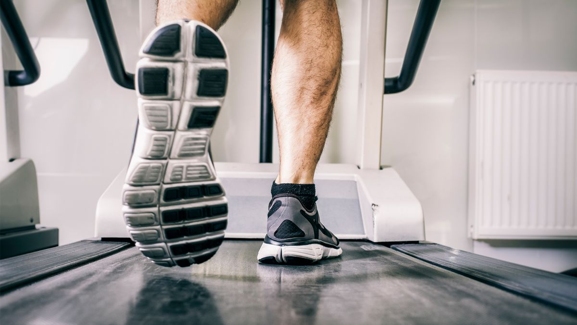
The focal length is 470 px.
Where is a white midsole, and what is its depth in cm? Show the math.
Position in the image: (297, 252)
Edge pixels: (258, 252), (342, 252)
Span in the image = 342 − 258 = 84 px
Real span ≈ 11.7 cm
Depth = focal length × real span ÷ span in the image = 470 × 11.7 ÷ 84 = 65.5 cm
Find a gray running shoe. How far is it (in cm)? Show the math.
Position in the image: (178, 147)
Edge pixels: (170, 265), (182, 20)
Span in the image = √((182 − 170)² + (265 − 20)²) = 245 px
Real span ≈ 28.7 cm
Depth = focal length × real span ÷ span in the image = 470 × 28.7 ÷ 245 = 55.1 cm
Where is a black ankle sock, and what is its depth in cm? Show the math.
Position in the image: (296, 190)
Edge pixels: (272, 185), (316, 198)
Span in the image = √((316 − 272)² + (198 − 185)²) = 46 px
Real span ≈ 6.8 cm
Depth = focal length × real span ÷ span in the image = 470 × 6.8 ÷ 46 = 69.5 cm
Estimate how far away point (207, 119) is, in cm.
56.2
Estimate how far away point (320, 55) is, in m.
0.735
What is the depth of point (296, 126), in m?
0.719
